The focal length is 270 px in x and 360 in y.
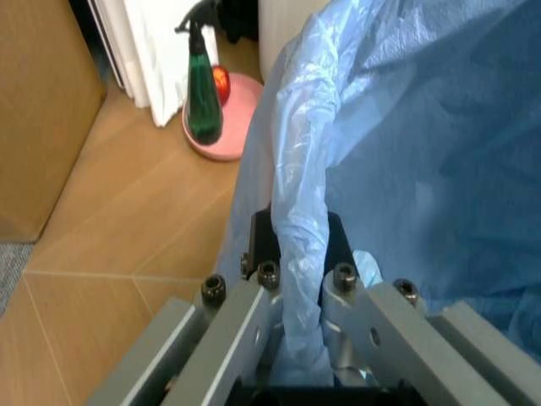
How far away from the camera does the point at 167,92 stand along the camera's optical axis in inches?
24.03

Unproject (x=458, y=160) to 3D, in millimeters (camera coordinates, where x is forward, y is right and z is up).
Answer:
(202, 141, 24)

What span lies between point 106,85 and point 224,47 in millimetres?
320

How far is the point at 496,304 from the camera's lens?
0.22 metres

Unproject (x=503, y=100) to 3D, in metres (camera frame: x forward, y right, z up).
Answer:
(0.172, 0.148, 0.049)

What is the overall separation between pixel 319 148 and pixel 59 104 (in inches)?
24.71

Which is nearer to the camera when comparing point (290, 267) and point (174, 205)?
point (290, 267)

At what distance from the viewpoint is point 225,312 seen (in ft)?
0.25

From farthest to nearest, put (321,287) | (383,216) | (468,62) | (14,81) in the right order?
(14,81) → (383,216) → (468,62) → (321,287)

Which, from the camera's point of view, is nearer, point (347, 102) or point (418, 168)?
point (347, 102)

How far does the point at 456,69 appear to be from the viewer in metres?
0.17

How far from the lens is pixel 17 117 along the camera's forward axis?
45.4cm

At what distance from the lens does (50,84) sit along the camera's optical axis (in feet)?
1.68

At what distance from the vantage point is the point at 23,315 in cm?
44.9

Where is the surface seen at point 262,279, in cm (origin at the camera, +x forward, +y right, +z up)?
(9.4, -0.2, -1.9)

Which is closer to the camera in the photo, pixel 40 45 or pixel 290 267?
pixel 290 267

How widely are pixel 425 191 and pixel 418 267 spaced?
0.177ft

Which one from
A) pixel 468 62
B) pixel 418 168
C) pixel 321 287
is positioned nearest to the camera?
pixel 321 287

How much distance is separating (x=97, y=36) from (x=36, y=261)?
0.41 metres

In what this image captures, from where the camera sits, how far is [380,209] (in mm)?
235

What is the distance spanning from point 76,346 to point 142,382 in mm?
479

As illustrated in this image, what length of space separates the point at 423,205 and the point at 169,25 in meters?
0.53

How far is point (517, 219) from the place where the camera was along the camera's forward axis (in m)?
0.19
